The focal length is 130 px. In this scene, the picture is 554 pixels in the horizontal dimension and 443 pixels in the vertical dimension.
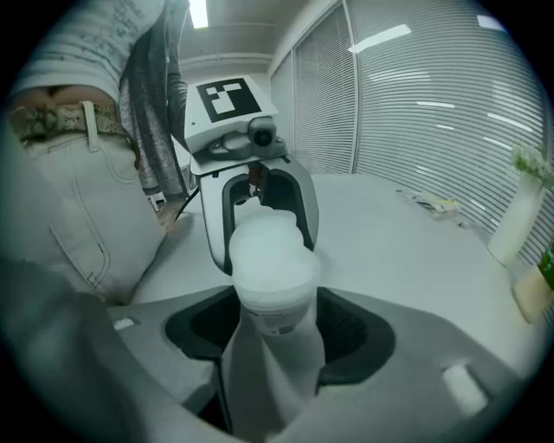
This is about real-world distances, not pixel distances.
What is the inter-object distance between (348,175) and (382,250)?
2.127ft

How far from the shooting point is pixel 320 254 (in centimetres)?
17.5

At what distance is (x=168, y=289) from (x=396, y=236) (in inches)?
14.74

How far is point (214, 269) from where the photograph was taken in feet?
0.521

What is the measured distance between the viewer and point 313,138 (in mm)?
1354

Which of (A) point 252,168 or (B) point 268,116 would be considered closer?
(B) point 268,116

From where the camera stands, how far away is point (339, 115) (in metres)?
0.895

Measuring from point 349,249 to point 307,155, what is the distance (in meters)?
1.698

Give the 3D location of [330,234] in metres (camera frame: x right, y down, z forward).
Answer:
(0.089, 0.020, 0.212)

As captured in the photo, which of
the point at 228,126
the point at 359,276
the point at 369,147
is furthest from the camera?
the point at 369,147

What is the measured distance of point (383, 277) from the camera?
0.130 m

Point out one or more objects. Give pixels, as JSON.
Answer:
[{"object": "container", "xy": [272, 268]}]

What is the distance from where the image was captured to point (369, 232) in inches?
8.37

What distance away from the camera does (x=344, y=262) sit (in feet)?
0.519

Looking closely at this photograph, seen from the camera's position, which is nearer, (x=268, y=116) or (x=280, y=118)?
(x=268, y=116)

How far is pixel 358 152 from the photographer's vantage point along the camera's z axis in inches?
33.78

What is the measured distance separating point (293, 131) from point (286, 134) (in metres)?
0.276

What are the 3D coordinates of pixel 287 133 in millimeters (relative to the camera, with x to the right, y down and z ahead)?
(170, -1517, 1959)
